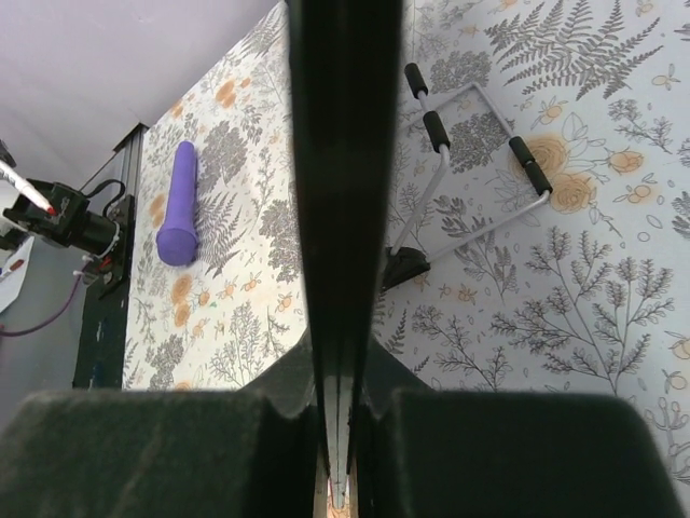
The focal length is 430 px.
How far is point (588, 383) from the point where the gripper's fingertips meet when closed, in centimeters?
17.5

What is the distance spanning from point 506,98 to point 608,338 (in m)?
0.217

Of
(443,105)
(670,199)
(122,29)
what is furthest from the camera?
(122,29)

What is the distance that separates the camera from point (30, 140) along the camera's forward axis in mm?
844

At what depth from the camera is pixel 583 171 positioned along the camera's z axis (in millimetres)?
293

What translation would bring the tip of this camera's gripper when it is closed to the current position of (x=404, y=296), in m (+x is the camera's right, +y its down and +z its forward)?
(0.049, 0.007, 0.187)

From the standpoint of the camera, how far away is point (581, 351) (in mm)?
249

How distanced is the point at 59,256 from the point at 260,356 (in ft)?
2.242

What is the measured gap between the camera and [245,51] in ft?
2.380

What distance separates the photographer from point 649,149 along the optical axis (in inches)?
10.77

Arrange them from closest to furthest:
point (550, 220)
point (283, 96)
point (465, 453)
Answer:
1. point (465, 453)
2. point (550, 220)
3. point (283, 96)

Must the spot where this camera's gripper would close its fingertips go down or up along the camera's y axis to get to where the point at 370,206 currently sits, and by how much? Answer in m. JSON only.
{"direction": "up", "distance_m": 0.026}

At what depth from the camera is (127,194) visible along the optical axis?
2.471ft

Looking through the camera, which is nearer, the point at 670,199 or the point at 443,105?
the point at 670,199

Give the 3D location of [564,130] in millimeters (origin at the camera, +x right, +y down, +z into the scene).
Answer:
(164, -100, 315)

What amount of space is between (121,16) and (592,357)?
85.6 cm

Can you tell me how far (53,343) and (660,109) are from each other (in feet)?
2.774

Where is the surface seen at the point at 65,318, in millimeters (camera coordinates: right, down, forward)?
(-476, 93, 712)

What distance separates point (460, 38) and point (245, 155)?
1.003 feet

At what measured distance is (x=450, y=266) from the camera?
1.064 ft

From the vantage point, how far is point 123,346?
1.833ft

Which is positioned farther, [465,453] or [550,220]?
[550,220]

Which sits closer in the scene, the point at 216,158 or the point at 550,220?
the point at 550,220

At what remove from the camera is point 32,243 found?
100.4 cm

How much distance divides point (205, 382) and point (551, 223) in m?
0.352

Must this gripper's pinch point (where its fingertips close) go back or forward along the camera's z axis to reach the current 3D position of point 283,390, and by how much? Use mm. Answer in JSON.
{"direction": "back", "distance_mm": 71}

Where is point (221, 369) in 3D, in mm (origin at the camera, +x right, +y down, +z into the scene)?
(-125, 107, 426)
